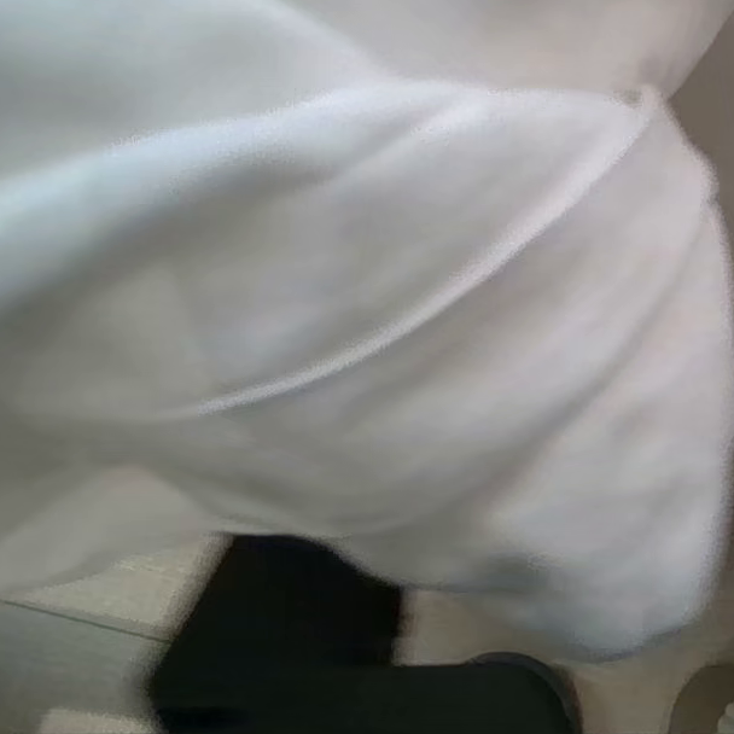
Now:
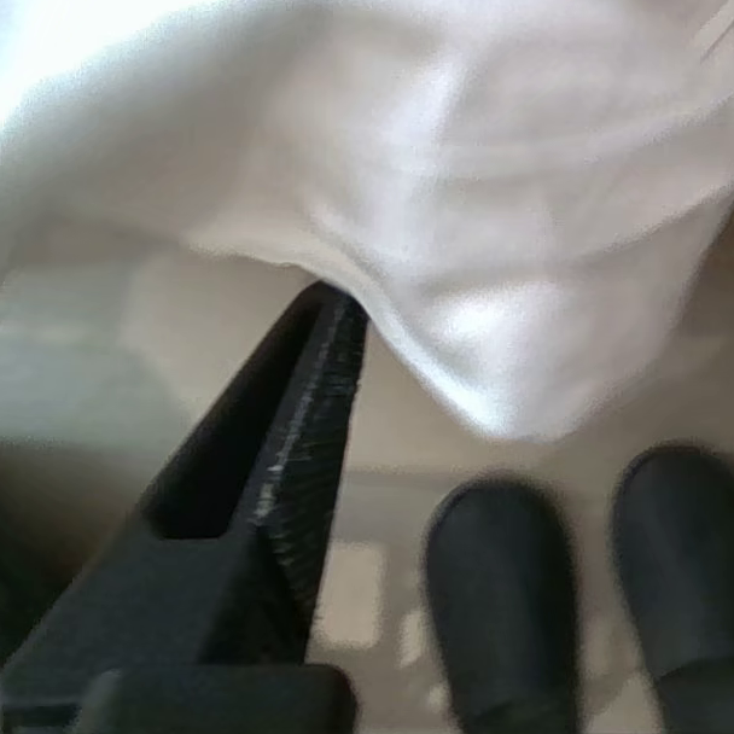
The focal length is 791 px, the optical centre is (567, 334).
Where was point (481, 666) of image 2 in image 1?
out of view
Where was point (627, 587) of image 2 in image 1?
out of view
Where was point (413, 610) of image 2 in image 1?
out of view
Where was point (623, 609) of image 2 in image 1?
out of view
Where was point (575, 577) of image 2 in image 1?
out of view
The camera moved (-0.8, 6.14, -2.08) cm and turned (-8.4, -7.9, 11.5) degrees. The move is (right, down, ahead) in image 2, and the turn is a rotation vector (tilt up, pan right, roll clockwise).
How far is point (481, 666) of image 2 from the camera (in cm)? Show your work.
Match in image 1: out of view, so can't triangulate
Depth by eye: about 57.3 cm
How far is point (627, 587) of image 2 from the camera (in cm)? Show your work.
Match in image 1: out of view, so can't triangulate
Depth by eye: about 62.7 cm
